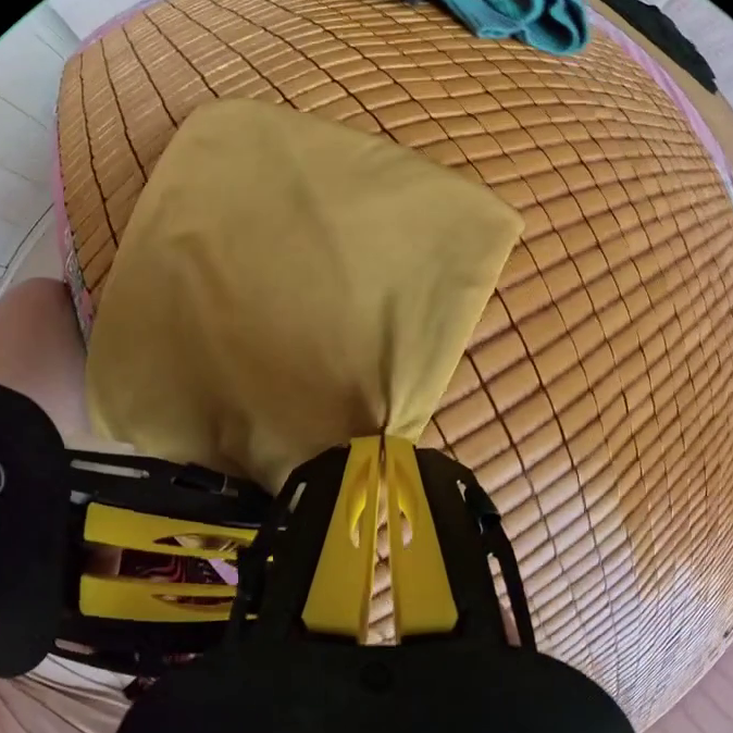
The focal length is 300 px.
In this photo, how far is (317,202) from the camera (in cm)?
12.5

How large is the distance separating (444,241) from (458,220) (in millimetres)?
13

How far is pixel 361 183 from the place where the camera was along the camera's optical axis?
0.126 m

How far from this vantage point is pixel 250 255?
0.413 feet

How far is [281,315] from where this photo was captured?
126 millimetres

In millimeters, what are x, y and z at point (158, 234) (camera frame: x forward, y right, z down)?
(124, -98, -69)

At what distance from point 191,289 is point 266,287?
3.6cm

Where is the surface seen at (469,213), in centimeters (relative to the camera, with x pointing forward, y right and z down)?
(12.8, 4.5, -7.1)

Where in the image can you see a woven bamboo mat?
(562,361)

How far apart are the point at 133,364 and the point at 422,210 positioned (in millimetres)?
147

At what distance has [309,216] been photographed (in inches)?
4.94

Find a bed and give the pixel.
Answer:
(617, 231)

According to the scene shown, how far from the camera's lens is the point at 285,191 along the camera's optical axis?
4.96 inches

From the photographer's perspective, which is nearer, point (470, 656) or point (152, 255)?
point (470, 656)

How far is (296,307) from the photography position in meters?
0.126

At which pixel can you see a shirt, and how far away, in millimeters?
(290, 274), 126 millimeters

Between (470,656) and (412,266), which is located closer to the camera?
(470,656)

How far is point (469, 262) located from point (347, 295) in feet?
0.179

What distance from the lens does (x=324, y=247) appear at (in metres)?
0.126
